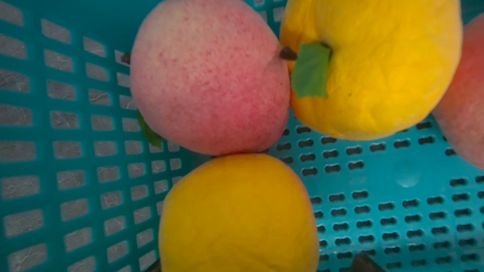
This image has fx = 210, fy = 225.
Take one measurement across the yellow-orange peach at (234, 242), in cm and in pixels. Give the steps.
Physical size: about 6.0 cm
Opposite edges: (159, 249), (317, 235)
Apparent size = sqrt((317 - 159)^2 + (249 - 235)^2) = 159 px
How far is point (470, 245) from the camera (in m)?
0.131
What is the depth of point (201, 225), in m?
0.072
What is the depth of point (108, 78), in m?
0.097
